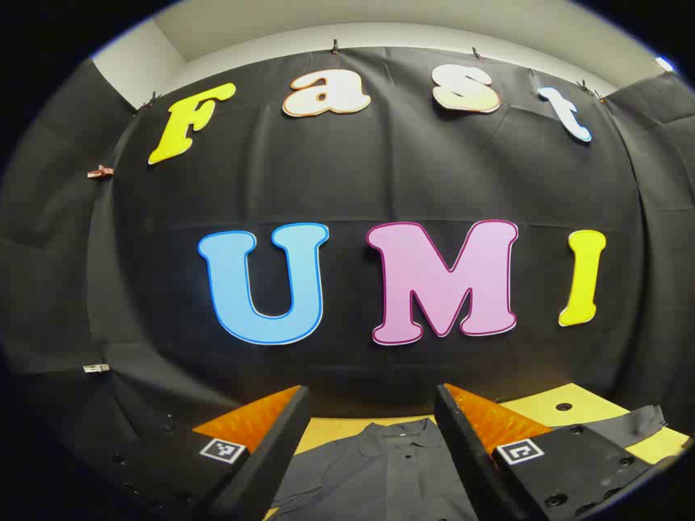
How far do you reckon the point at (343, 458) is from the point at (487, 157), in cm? 90.1 centimeters
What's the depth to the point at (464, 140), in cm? 55.5 centimeters
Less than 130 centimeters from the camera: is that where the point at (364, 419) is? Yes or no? Yes
